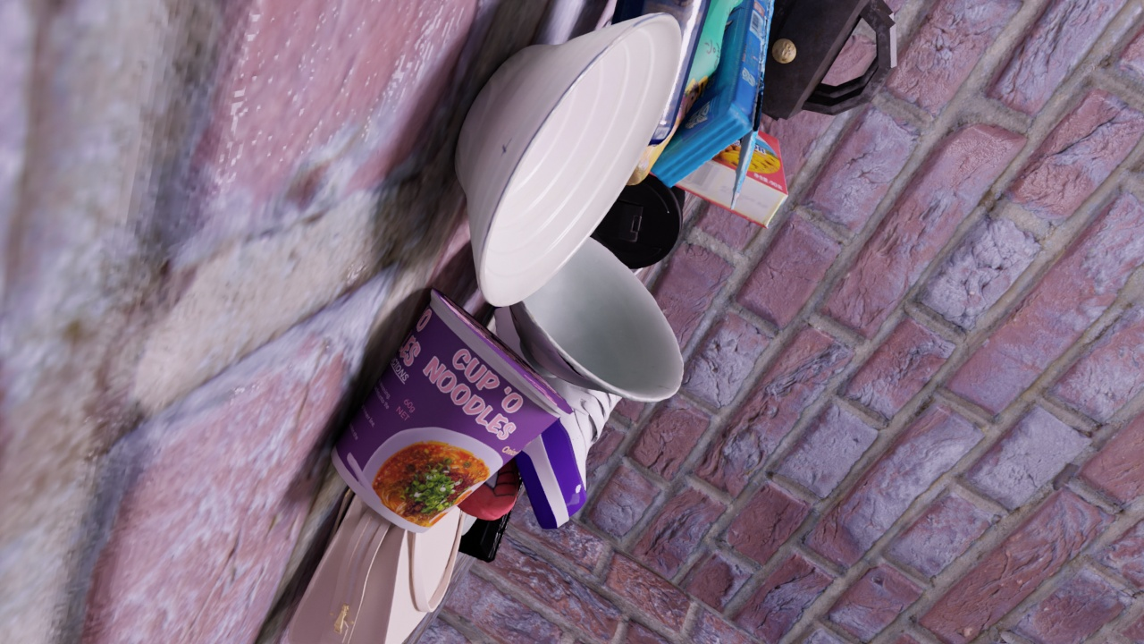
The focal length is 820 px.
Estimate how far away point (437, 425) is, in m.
0.466
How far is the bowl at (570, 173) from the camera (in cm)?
44.4
